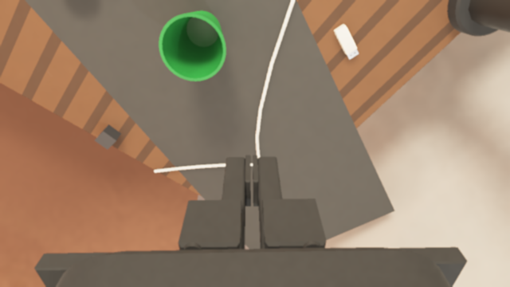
What's the approach-axis offset to the cube from the fingertips? (Unit: centimeters) Format: JSON
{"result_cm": 27.3}
Does aligning the hand with the cube involve moving right? Format: JSON
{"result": false}
What is the forward (approach-axis) distance from the jaw tips to the cup? (Unit: centimeters) Format: JSON
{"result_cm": 29.1}
Along the approach direction, how far must the gripper still advance to reach the spot at (60,14)? (Unit: centimeters) Format: JSON
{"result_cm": 30.0}
fingertips to the plug under 60 centimeters? Format: JSON
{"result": true}
Distance from the jaw tips to the spot at (347,72) along the approach axis? (Unit: centimeters) Format: JSON
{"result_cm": 31.1}
How far does the spot at (342,153) sit from the gripper fingertips? (Unit: centimeters) Format: JSON
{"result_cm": 39.8}
